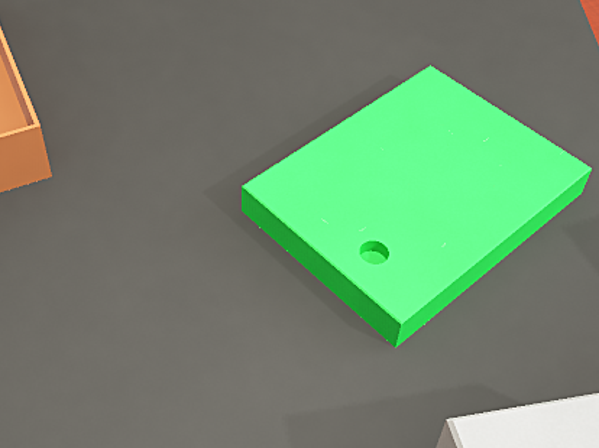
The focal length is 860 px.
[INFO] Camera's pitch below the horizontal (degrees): 51
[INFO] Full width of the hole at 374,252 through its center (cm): 0.9
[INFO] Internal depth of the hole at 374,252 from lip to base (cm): 0.5
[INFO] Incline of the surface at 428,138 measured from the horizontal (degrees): 0
